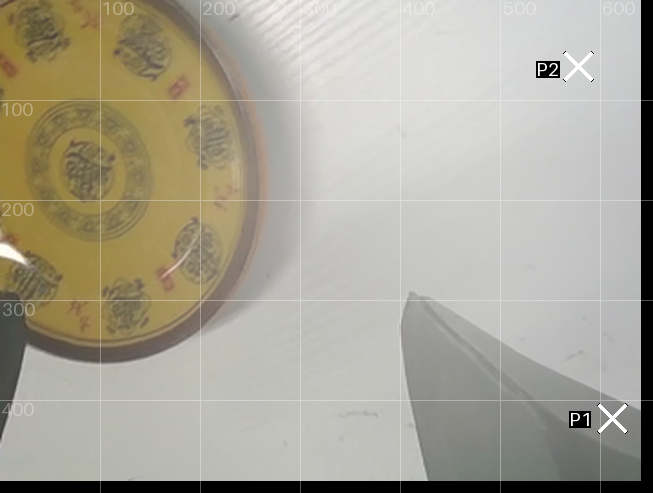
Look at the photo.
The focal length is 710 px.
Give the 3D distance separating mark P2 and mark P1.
0.179 m.
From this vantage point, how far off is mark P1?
0.089 m.
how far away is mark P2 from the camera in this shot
0.242 m.
